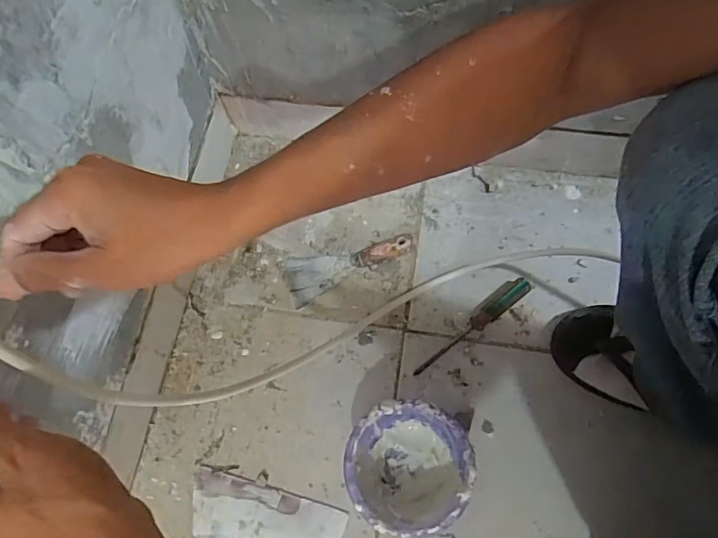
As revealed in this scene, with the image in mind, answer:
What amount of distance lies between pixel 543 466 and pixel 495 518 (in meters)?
0.076

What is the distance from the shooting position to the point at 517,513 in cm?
53.3

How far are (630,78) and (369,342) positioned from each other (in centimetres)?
41.8

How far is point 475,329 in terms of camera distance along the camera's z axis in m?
0.611

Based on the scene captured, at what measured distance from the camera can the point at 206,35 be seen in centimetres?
57.5

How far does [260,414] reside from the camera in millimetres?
592

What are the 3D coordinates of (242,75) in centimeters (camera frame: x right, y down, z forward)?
(-14.4, -24.1, 62.3)

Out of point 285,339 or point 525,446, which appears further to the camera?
point 285,339

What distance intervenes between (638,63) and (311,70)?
40.6 cm

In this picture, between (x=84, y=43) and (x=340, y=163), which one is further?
(x=84, y=43)

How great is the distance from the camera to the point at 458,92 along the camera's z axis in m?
0.312

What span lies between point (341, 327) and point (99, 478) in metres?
0.390

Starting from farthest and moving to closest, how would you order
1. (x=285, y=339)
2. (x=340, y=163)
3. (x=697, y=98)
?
(x=285, y=339) → (x=340, y=163) → (x=697, y=98)

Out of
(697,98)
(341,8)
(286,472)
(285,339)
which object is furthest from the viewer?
(285,339)

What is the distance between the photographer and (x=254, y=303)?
25.54 inches

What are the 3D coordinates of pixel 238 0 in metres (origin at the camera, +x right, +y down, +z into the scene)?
(-0.126, -0.281, 0.526)

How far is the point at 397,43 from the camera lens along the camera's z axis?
0.537 meters

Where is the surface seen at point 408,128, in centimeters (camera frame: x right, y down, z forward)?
(3.0, -8.7, 31.2)

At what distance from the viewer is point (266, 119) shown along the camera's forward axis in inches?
27.77

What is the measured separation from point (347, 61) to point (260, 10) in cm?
10.6

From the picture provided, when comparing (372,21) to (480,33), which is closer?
(480,33)

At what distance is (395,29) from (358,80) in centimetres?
8.9

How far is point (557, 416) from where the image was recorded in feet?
1.869
